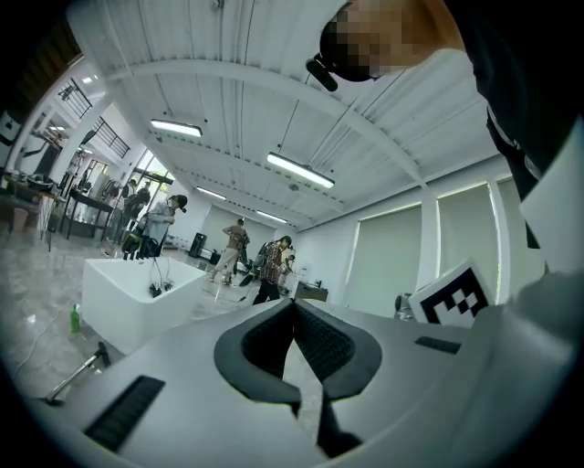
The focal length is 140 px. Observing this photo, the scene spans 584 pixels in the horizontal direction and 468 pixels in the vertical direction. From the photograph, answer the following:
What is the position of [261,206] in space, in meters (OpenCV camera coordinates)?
(-1.056, -0.929, 4.762)

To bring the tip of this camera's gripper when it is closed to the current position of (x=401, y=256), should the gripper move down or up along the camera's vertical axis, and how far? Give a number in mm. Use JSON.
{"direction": "down", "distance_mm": 334}

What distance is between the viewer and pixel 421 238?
1.666 meters

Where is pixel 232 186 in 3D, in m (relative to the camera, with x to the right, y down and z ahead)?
(-1.988, -1.533, 4.334)

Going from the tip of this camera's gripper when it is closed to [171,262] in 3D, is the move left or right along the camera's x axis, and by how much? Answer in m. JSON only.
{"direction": "left", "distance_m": 1.908}

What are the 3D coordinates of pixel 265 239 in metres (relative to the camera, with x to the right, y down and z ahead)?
(-1.024, 0.258, 5.499)

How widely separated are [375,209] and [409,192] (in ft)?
2.606

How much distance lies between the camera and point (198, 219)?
476.1cm

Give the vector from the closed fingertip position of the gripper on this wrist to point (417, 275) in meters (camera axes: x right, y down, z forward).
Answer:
(1.806, 0.567, 1.441)

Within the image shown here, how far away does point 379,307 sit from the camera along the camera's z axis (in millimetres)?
1935

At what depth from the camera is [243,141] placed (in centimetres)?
222.5

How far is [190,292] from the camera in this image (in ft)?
4.524

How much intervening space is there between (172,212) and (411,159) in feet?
11.704

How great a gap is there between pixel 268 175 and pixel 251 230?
286.4 centimetres

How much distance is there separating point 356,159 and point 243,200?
3802 millimetres

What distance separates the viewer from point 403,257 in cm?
186.2

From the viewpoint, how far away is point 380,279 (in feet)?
6.971

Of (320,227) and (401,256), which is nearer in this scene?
(401,256)

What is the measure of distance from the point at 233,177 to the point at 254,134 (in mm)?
2024

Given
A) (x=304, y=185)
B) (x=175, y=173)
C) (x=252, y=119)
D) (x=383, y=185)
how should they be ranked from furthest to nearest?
(x=175, y=173)
(x=304, y=185)
(x=383, y=185)
(x=252, y=119)

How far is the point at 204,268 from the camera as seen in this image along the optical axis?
13.157ft

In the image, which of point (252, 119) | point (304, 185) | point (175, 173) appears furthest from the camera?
point (175, 173)

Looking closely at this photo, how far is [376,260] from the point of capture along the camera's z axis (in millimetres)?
2358

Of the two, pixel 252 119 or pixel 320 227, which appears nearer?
pixel 252 119

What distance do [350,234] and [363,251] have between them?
1.981 feet

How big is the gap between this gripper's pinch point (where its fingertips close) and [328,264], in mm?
3772

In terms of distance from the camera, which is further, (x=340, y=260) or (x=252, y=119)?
(x=340, y=260)
